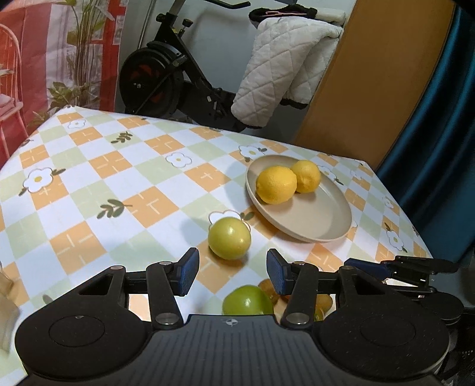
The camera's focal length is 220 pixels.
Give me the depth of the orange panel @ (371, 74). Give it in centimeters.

48.6 centimeters

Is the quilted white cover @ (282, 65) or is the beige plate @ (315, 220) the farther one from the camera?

the quilted white cover

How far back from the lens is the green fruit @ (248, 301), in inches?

7.0 inches

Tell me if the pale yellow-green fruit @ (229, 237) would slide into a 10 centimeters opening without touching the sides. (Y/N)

Y

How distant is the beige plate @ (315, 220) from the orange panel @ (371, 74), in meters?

0.518 meters

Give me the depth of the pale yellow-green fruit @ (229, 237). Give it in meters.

0.229 meters

